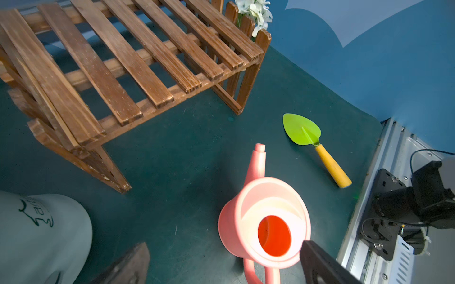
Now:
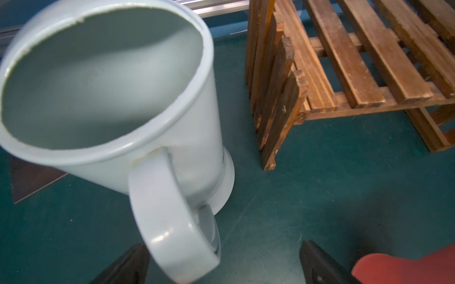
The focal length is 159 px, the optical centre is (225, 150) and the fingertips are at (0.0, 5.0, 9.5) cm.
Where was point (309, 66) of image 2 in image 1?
[68, 103]
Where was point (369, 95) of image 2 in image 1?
[127, 112]
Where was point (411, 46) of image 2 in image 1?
[157, 61]
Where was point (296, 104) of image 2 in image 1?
[53, 148]
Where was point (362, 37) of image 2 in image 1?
[119, 62]
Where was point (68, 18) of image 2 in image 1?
out of view
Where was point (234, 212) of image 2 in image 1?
[106, 251]
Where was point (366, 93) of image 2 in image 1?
[125, 111]
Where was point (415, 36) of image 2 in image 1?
[156, 53]
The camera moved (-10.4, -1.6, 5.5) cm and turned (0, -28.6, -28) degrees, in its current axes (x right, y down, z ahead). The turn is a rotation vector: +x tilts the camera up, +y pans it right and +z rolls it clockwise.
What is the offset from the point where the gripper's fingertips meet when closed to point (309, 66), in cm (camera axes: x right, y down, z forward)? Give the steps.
Match in image 1: (68, 103)
Lens distortion: small
With the camera's turn undone = (68, 103) rotated by (0, 28.6, 28) degrees = (205, 78)
Disparity in x = 205 - 309 = -104 px
Pixels from centre = 205 - 225 = -20 px
Depth = (focal length * move right - pixels from centre * move ahead) / disparity = (159 * (-10.4) - (-20) * 5.5) / (-104) = (-1653.6 - (-110)) / (-104) = -1543.6 / (-104) = 14.8 cm
Right of the camera ≈ 7.9 cm
Down from the camera ≈ -7.4 cm
Offset = (right, down, depth) - fingertips = (7.9, -7.4, 14.8) - (0.0, 5.0, 9.5) = (7.9, -12.4, 5.3) cm
Is that point where the fingertips would close? no
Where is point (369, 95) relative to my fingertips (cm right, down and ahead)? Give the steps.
Match in image 1: (127, 112)
Lens distortion: small
With the camera's turn undone = (127, 112) rotated by (0, 28.6, 28) degrees = (238, 98)
Disparity in x = 238 - 369 = -131 px
Pixels from centre = 238 - 225 = 13 px
Depth = (focal length * move right - pixels from centre * move ahead) / disparity = (159 * (-10.4) - 13 * 5.5) / (-131) = (-1653.6 - 71.5) / (-131) = -1725.1 / (-131) = 13.2 cm
Right of the camera ≈ 12.0 cm
Down from the camera ≈ -4.3 cm
Offset = (right, down, depth) - fingertips = (12.0, -4.3, 13.2) - (0.0, 5.0, 9.5) = (12.0, -9.3, 3.7) cm
Is that point where the fingertips would close? no
